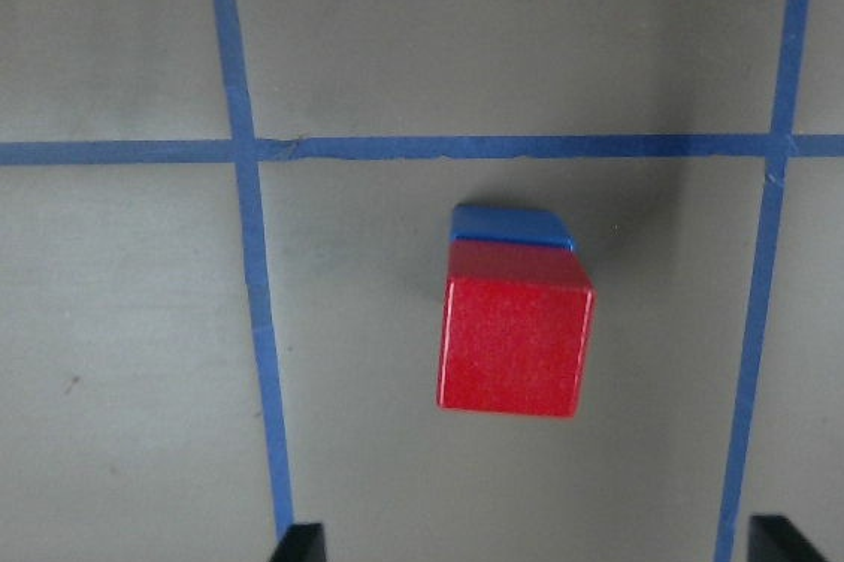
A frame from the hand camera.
[request] Ignore everything else; how wide is the red block @ (519,302)? Roughly is fine. Don't use digits.
[reply] Two inches
[request] Which lies at the greater depth: the blue block @ (535,227) or the red block @ (519,302)?
[reply] The blue block
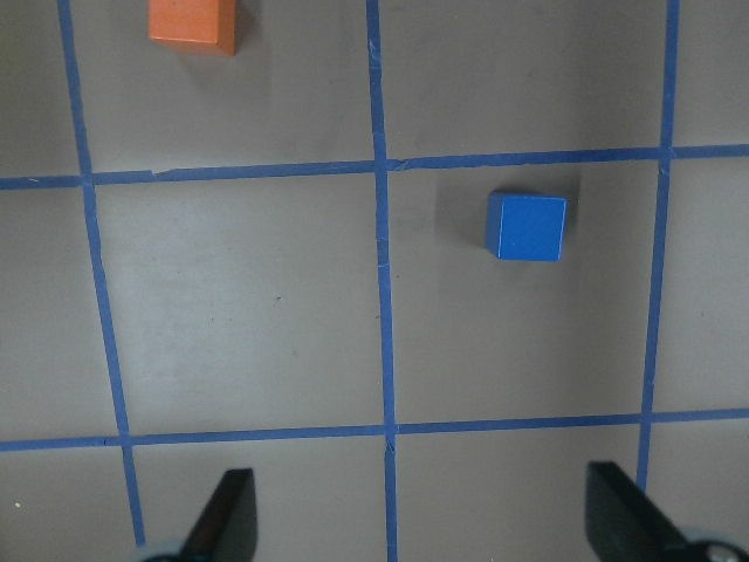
[request] Ignore everything else; how wide is the blue block? Roughly is fine. Don't use digits.
[reply] Two inches
